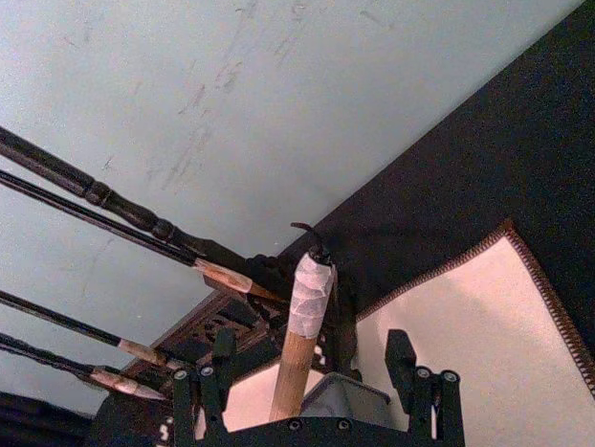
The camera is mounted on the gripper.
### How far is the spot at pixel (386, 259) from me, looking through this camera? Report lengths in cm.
~29.9cm.

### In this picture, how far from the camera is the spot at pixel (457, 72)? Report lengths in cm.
~30.7cm.

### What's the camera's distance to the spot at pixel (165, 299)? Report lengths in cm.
~56.1cm.

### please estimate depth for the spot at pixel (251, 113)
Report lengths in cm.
~34.1cm.

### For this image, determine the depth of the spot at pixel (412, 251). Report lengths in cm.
~28.0cm.

